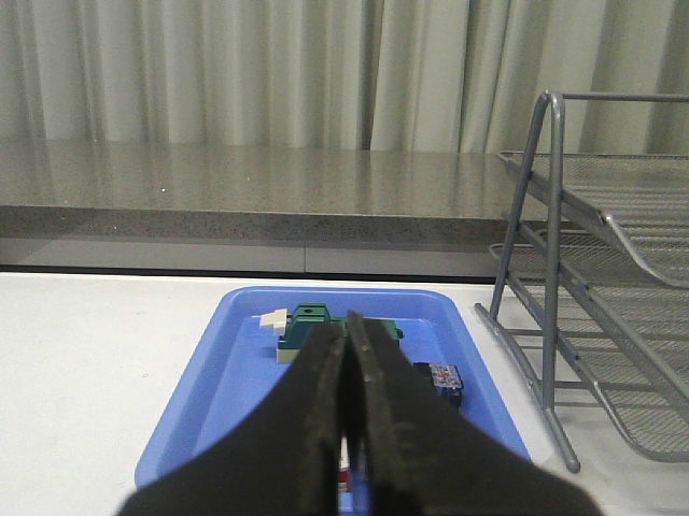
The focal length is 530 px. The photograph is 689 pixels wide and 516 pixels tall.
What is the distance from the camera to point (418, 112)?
3.867 ft

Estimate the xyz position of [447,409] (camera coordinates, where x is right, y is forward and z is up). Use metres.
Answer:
(0.015, 0.081, -0.027)

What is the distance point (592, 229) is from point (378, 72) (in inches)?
33.61

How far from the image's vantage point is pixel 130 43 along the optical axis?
3.844ft

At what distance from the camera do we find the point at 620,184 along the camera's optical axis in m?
0.630

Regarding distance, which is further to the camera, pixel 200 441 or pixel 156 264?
pixel 156 264

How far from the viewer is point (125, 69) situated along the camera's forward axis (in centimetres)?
118.1

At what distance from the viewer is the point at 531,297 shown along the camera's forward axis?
0.505 meters

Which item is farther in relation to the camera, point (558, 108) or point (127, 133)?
point (127, 133)

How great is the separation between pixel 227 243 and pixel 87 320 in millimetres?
196

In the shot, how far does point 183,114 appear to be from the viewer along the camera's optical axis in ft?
3.953

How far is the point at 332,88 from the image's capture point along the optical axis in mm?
1192

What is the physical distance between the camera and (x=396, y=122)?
1207mm

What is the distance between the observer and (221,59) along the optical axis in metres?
1.169

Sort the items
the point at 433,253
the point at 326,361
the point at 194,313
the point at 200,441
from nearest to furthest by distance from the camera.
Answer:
1. the point at 326,361
2. the point at 200,441
3. the point at 194,313
4. the point at 433,253

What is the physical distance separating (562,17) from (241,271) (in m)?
0.897

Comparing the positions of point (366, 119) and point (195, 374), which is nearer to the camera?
point (195, 374)

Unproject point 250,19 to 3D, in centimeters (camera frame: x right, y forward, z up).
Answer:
(-20.5, 114.2, 46.2)

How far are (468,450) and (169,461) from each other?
0.342 meters

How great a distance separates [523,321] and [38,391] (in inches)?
19.57

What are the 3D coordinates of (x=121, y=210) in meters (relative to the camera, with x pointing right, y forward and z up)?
(-0.293, 0.693, 0.032)

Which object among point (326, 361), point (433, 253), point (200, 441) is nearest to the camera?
point (326, 361)

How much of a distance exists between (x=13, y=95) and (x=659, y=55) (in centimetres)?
140.6
